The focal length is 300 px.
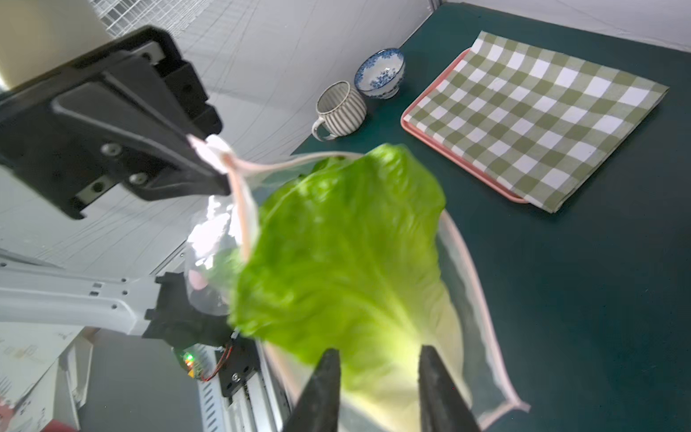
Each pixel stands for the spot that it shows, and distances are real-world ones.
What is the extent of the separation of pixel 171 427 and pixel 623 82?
0.860 m

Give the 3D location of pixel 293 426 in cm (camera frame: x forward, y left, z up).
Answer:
(7.3, 1.1, -4.5)

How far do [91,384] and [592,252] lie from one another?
95.7 centimetres

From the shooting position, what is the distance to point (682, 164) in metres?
0.316

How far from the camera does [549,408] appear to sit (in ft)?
0.967

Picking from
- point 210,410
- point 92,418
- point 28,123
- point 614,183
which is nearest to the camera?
point 28,123

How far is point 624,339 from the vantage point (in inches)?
11.18

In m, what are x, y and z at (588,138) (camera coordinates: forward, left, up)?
(0.376, -0.337, 0.100)

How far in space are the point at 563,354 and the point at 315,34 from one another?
0.681 meters

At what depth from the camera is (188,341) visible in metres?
0.473

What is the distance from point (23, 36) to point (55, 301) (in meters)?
0.340

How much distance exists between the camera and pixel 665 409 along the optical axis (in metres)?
0.251

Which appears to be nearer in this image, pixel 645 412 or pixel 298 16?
pixel 645 412

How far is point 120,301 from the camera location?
418 millimetres

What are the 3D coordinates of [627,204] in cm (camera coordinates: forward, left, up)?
(33.0, -34.2, 1.2)

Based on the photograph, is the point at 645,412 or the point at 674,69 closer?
the point at 645,412

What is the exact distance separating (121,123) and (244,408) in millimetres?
457

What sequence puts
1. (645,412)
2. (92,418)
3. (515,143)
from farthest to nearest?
(92,418), (515,143), (645,412)

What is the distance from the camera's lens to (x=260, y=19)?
59.1 cm

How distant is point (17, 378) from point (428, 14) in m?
1.197

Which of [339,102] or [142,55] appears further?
[339,102]

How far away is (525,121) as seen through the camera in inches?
17.38

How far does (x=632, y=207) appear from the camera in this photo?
32.6 cm
